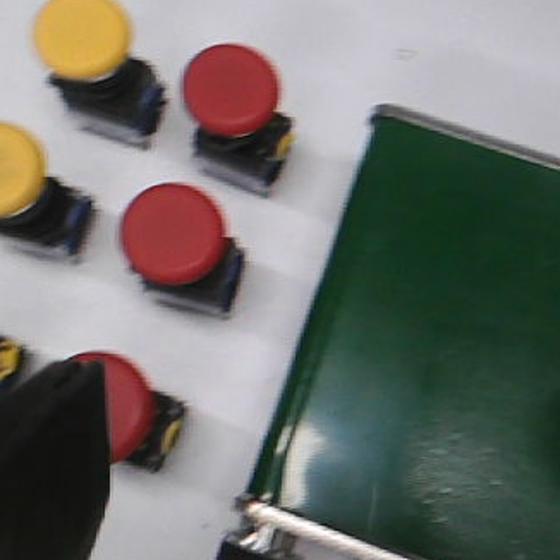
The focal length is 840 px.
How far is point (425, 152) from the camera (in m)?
0.315
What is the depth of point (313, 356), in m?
0.290
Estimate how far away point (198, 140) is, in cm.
34.1
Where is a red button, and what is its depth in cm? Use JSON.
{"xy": [229, 83], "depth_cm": 31.6}
